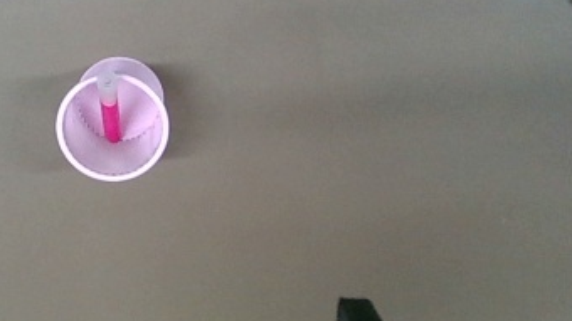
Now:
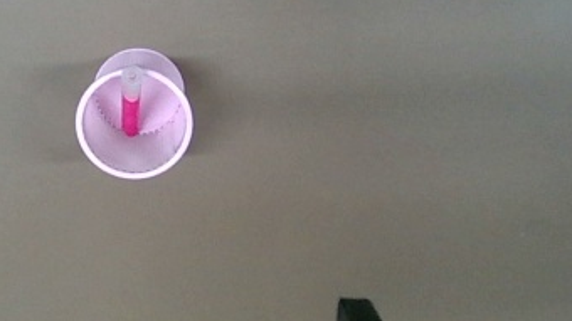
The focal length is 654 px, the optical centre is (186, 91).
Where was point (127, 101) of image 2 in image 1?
[105, 107]
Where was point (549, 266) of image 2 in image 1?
[533, 251]
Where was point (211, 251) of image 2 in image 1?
[199, 252]
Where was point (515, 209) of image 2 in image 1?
[495, 196]
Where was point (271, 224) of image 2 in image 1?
[256, 223]
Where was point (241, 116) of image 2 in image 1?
[220, 118]
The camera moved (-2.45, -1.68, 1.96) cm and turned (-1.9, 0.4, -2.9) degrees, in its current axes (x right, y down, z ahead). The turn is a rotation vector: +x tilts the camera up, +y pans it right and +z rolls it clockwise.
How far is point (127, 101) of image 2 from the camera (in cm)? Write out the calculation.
In image 1: (105, 107)
Lens distortion: small
Corrected for the turn = (105, 107) rotated by (1.9, -0.4, 2.9) degrees = (100, 81)
Disparity in x = 100 - 127 = -27 px
Pixels from centre = 100 - 186 = -86 px
Depth = (focal length × move right - pixels from centre × move ahead) / disparity = (654 × (-2.45) - (-86) × 1.96) / (-27) = (-1602.3 - (-168.56)) / (-27) = -1433.74 / (-27) = 53.1 cm
